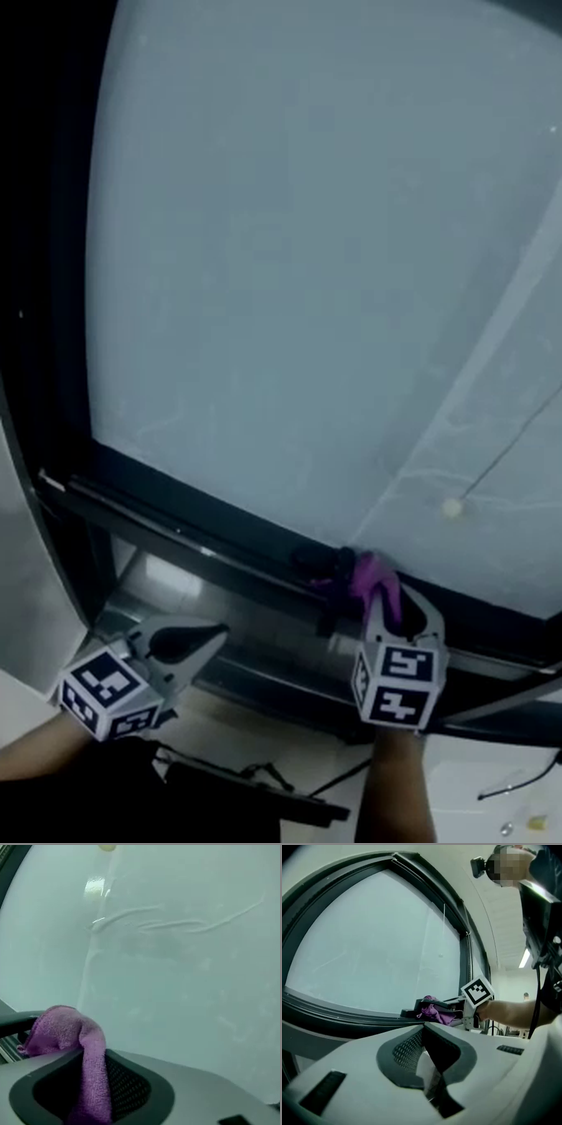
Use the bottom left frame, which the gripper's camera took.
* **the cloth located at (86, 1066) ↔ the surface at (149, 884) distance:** 22.4 centimeters.
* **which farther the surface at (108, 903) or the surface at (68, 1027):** The surface at (108, 903).
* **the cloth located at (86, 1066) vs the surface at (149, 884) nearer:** The cloth located at (86, 1066).
